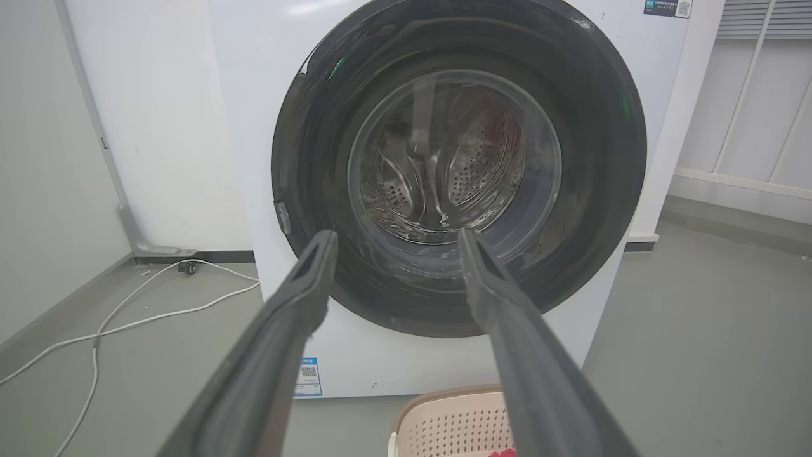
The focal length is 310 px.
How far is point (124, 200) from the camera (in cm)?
103.6
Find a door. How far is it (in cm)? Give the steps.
Location: (602, 127)
Opposite edges: (271, 169), (644, 169)
Span in pixels = 644 - 271 = 373 px
True span ~ 48.8 cm
Distance = focal length * true span / span in pixels = 310 * 48.8 / 373 = 40.6 cm
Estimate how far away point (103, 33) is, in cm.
82.3
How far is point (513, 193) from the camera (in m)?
0.52
